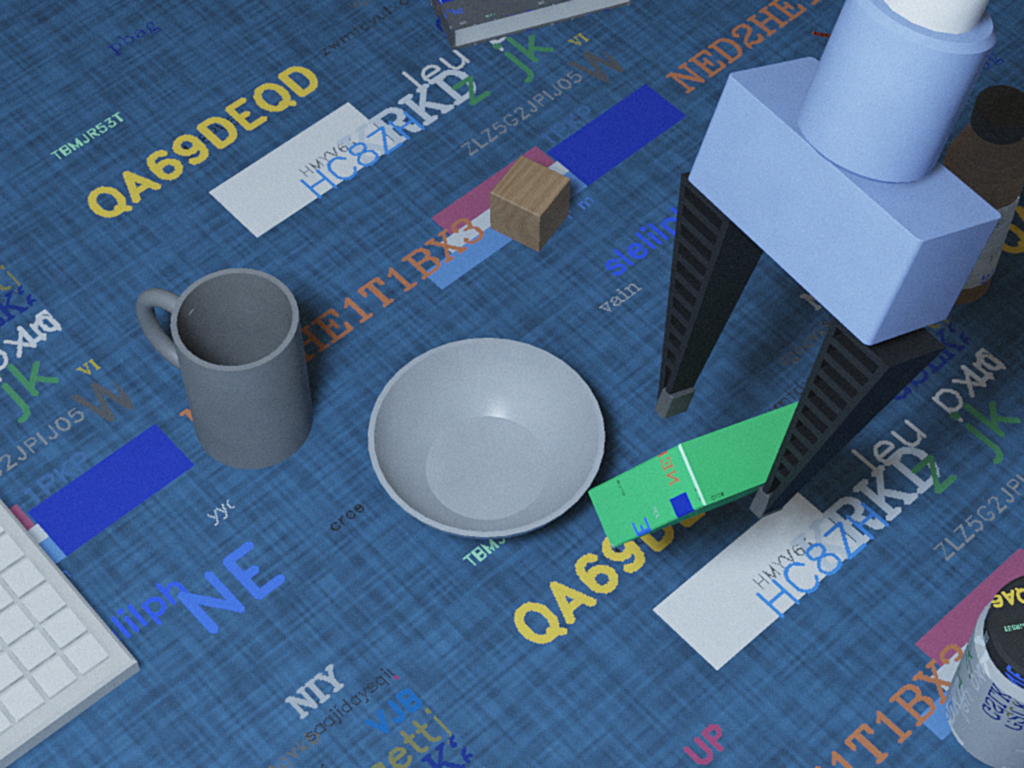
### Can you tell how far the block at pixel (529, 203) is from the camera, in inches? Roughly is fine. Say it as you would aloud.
forty-four inches

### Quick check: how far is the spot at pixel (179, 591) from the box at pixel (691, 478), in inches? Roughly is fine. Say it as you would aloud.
twelve inches

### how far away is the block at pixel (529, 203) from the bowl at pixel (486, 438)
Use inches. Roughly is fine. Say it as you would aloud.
six inches

